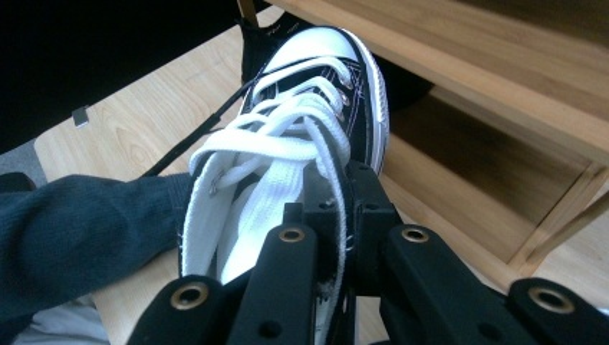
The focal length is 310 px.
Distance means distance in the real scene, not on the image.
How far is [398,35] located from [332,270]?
0.682 feet

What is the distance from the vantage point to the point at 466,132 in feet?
1.308

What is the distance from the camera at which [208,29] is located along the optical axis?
2.868ft

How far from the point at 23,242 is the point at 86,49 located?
71.5 cm

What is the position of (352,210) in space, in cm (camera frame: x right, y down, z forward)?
(1.3, 1.0, 8.5)

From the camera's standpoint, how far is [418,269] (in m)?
0.061

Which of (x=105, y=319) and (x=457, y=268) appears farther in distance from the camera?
(x=105, y=319)

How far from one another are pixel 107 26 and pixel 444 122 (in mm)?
809

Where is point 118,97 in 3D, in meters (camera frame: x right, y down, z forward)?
(-0.334, -0.135, 0.558)

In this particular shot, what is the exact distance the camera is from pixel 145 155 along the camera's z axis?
1.517ft

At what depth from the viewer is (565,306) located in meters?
0.054

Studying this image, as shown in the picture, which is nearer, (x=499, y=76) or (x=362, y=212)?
(x=362, y=212)

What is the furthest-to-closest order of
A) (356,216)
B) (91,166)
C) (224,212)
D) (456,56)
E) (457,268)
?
(91,166) → (456,56) → (224,212) → (356,216) → (457,268)

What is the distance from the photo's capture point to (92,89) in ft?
2.843

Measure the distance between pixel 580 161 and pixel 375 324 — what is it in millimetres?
299

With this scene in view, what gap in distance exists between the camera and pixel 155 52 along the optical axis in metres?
0.869

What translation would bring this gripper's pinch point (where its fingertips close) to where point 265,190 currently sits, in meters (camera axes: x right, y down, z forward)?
(-0.024, 0.001, 0.013)

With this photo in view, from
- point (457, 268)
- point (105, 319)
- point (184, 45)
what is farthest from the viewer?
point (184, 45)

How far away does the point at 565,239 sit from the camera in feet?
0.807

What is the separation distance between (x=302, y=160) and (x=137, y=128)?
474mm

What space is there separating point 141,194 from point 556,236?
1.217 ft

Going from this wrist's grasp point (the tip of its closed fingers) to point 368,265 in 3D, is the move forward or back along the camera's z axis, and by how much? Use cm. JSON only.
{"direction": "back", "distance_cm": 3.1}

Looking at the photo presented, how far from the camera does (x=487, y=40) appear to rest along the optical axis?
22.0 centimetres

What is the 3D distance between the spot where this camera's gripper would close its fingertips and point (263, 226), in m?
0.030

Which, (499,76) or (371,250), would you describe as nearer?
(371,250)

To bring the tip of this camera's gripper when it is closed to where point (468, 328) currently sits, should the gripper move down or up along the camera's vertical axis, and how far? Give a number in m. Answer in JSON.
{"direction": "down", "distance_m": 0.018}

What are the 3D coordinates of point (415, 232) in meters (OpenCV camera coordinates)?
(0.027, 0.014, 0.074)
